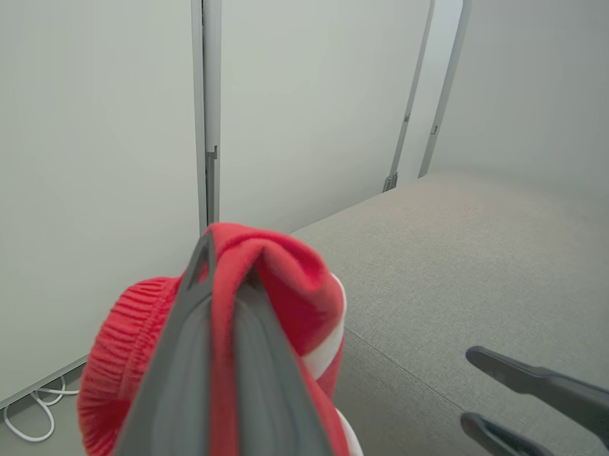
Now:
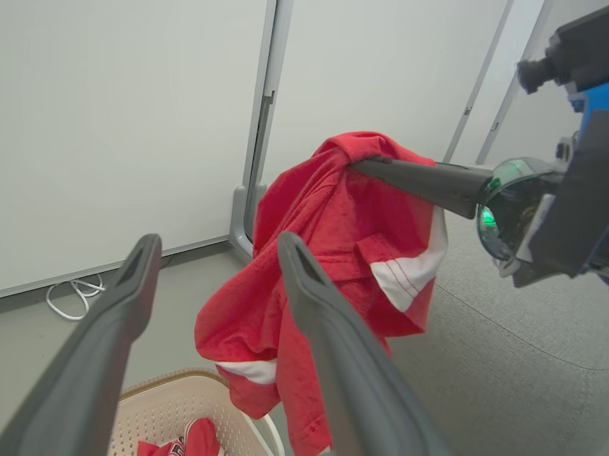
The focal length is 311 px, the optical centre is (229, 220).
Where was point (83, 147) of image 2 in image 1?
[12, 256]
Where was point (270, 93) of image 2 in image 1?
[212, 148]
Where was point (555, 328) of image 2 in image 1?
[542, 414]
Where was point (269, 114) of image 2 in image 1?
[216, 169]
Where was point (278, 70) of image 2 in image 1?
[216, 124]
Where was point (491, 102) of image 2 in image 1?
[427, 106]
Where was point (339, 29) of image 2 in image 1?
[272, 70]
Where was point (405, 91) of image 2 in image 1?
[346, 113]
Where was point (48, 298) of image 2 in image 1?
[6, 418]
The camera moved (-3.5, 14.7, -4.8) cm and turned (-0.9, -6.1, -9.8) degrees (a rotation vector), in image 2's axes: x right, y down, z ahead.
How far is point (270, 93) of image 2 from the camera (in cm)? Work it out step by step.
Match in image 1: (212, 148)
Lens distortion: small
Without the rotation = (212, 148) rotated by (0.9, 6.1, 9.8) degrees = (258, 144)
Shift in y = 144 - 93 = 51 px
Pixels from centre = 144 - 220 = -76 px
Depth = (focal length * move down - pixels from centre * move ahead) / shift = (311 * 14.7 - (-76) * (-4.8)) / 51 = (4571.7 - 364.8) / 51 = 4206.9 / 51 = 82.5 cm
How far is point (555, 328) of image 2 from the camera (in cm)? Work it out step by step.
Match in image 1: (542, 414)
Lens distortion: too large to triangulate
Depth by eye: about 33.7 cm
